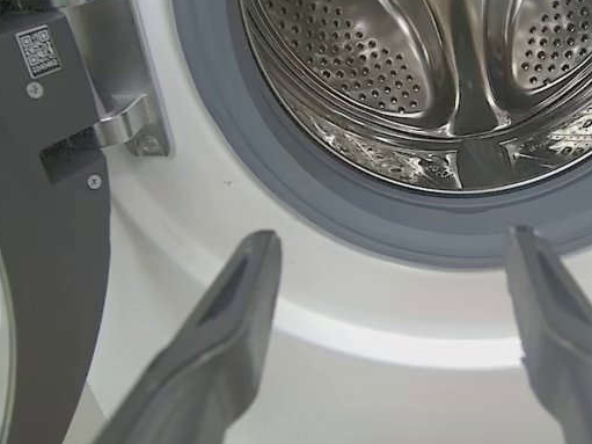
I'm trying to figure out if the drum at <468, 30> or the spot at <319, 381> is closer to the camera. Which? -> the spot at <319, 381>
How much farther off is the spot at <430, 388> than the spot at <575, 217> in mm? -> 86 mm
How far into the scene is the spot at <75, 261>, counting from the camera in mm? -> 328 mm
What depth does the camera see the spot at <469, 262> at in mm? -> 390 mm
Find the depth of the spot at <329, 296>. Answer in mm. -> 429 mm
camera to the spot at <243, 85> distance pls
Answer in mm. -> 350 mm
